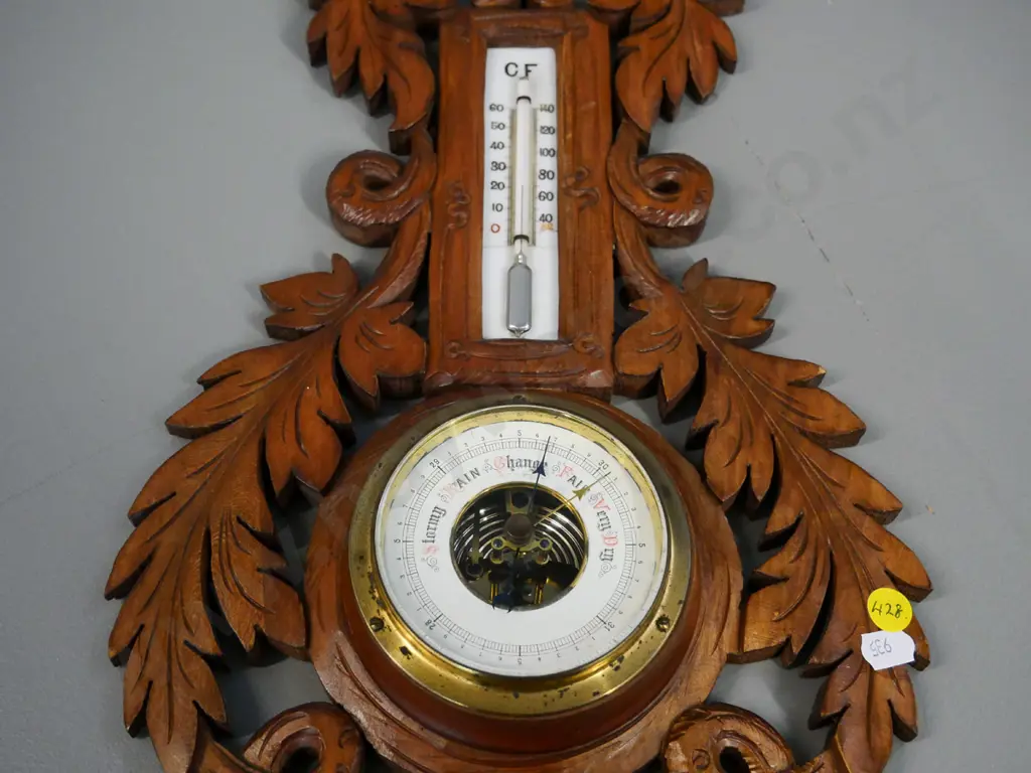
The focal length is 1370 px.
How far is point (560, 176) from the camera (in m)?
0.66
